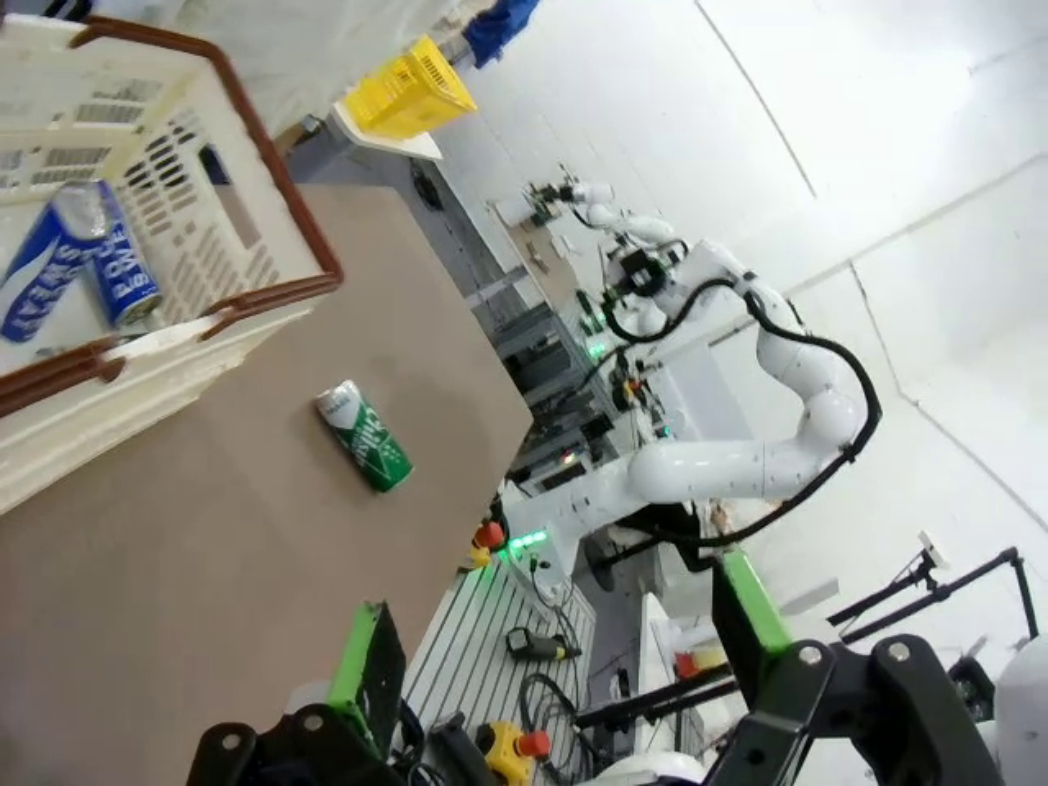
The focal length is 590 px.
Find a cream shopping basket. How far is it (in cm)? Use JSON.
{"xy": [215, 197], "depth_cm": 42.2}
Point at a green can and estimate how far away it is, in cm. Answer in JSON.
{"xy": [364, 436], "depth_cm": 65.2}
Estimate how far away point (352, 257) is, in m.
0.893
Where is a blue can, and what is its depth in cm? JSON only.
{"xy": [74, 252], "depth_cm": 29.7}
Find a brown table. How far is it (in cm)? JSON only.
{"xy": [198, 573], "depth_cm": 41.7}
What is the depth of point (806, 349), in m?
1.010
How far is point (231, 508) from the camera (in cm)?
48.2
